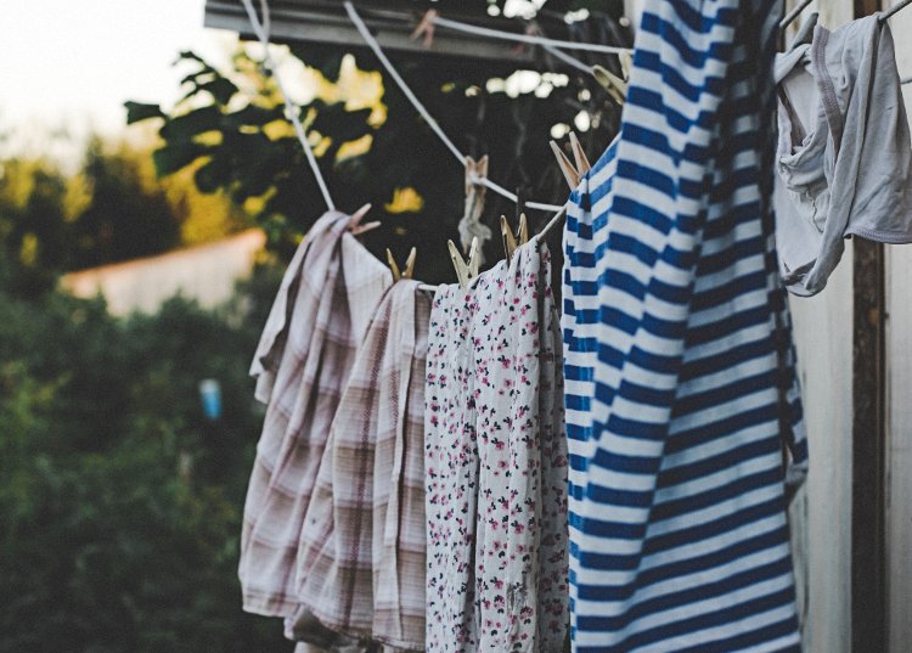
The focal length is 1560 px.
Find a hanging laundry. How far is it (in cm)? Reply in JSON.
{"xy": [300, 398], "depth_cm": 230.9}
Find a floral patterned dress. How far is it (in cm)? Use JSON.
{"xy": [495, 465], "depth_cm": 185.9}
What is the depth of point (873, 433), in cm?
213.5
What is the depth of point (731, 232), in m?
1.53
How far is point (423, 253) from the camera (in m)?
2.66
